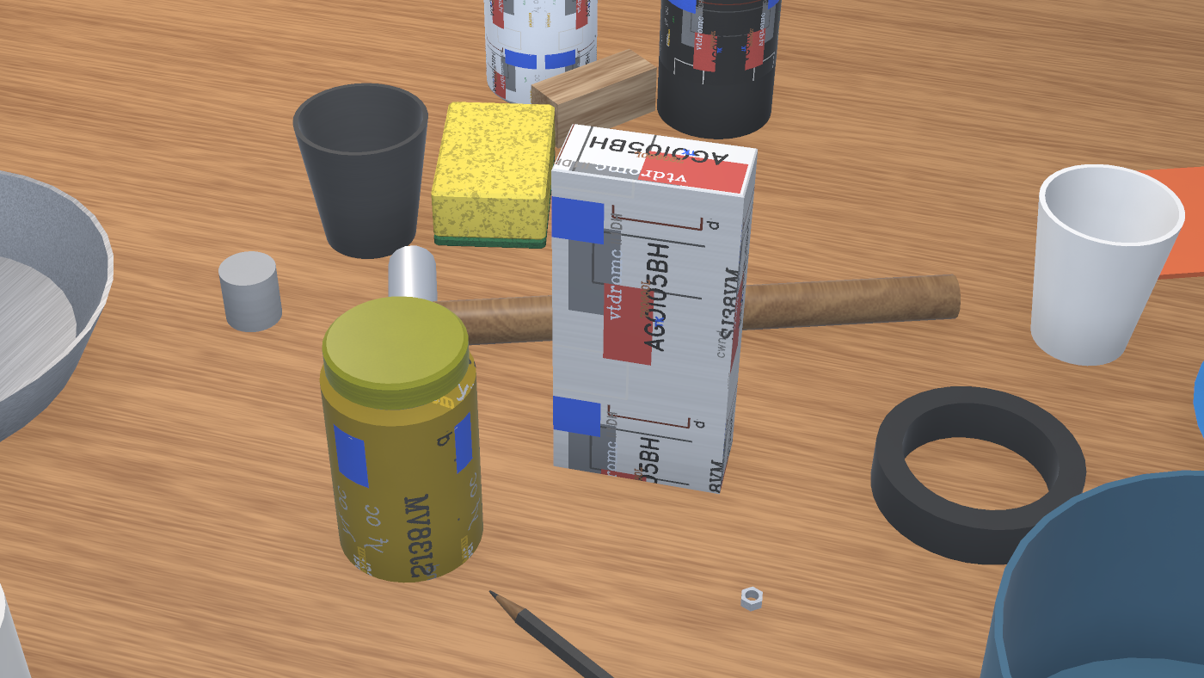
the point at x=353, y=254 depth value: 97.2 centimeters.
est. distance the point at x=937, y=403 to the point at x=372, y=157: 33.3 centimeters.
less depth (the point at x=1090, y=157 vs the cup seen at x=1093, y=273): The cup seen at x=1093, y=273.
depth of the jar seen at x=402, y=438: 71.4 centimeters.
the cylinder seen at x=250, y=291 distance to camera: 90.2 centimeters.
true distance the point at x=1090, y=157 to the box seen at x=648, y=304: 43.3 centimeters.
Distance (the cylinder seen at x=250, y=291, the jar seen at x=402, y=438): 22.6 centimeters.
